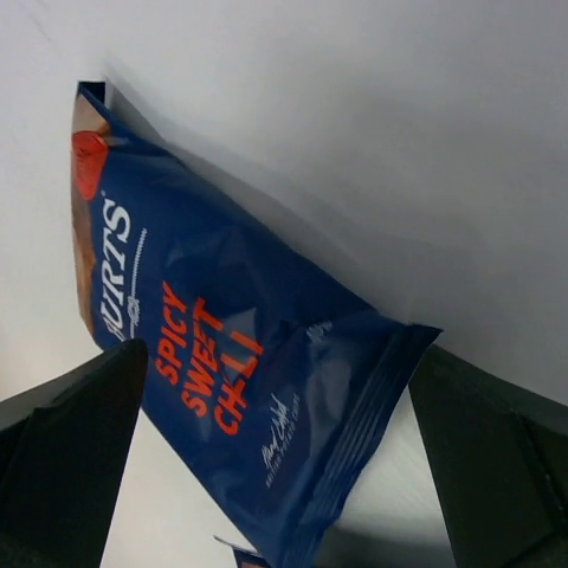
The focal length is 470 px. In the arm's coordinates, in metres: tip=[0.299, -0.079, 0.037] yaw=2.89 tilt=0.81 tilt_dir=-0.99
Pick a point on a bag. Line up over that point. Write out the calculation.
Bag: pixel (279, 375)
Spot straight below the gripper: (279, 346)
Offset right in the image ≈ 0.000 m
Offset up in the image ≈ -0.010 m
Image right, in the arm's axes = (cos(yaw), sin(yaw)) = (cos(2.89), sin(2.89)) = (-0.969, 0.249)
Image up, in the arm's axes = (-sin(yaw), cos(yaw)) = (-0.249, -0.969)
Move = offset right × image right + offset up × image up = 0.000 × (-0.969, 0.249) + (-0.010) × (-0.249, -0.969) = (0.002, 0.010) m
New position = tip + move = (0.299, -0.079) + (0.002, 0.010) = (0.301, -0.069) m
Length of the move = √(0.002² + 0.010²) = 0.010 m
Lined up before moving (within 0.02 m)? 0.010 < 0.02, so yes
